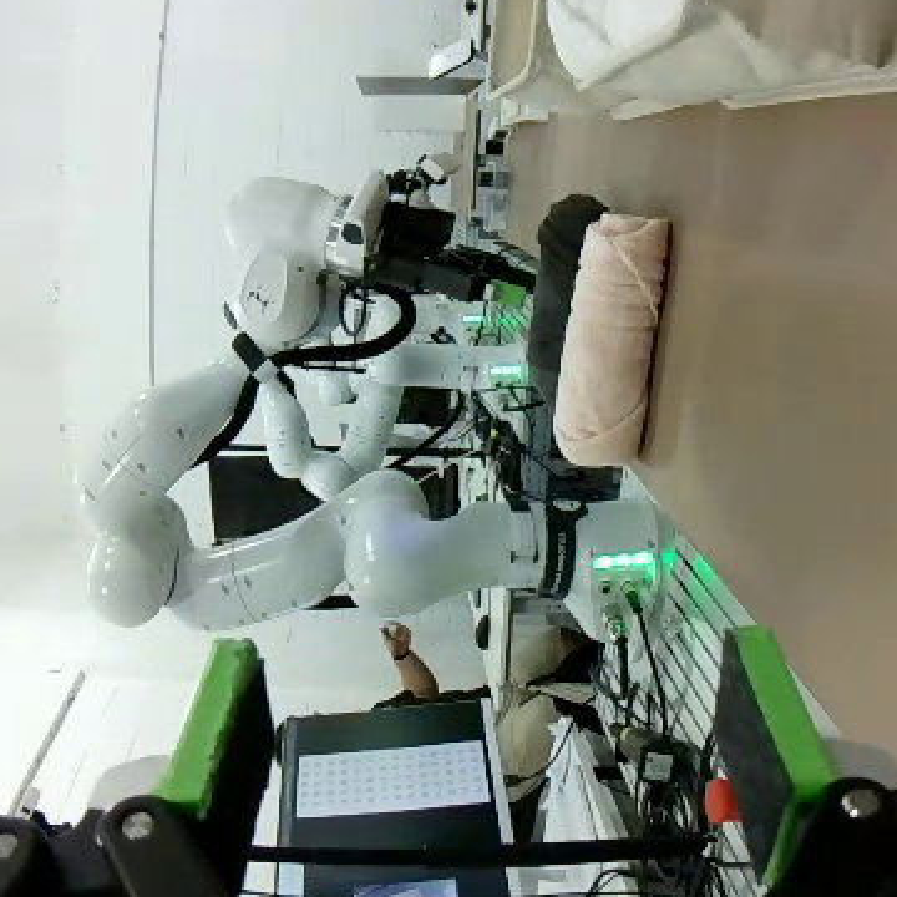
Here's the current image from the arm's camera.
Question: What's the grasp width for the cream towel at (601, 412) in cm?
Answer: Approx. 7.1 cm.

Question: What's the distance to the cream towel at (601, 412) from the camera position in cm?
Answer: Approx. 75.7 cm.

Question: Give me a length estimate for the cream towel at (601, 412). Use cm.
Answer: Approx. 21.0 cm.

